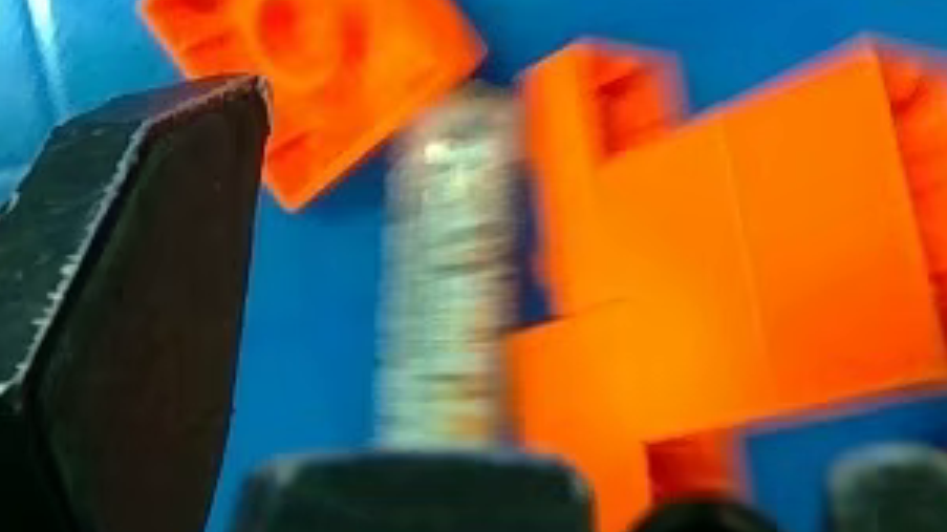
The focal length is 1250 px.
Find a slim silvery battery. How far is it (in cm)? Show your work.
Location: (451, 266)
Edges: (381, 263), (519, 269)
Apparent span = sqrt((519 - 381)**2 + (269 - 263)**2) = 138 px
Real span ~ 1.7 cm
Depth = focal length * real span / apparent span = 1250 * 1.7 / 138 = 15.4 cm
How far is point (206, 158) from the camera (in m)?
0.086
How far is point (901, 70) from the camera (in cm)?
11.7
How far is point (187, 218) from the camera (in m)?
0.081
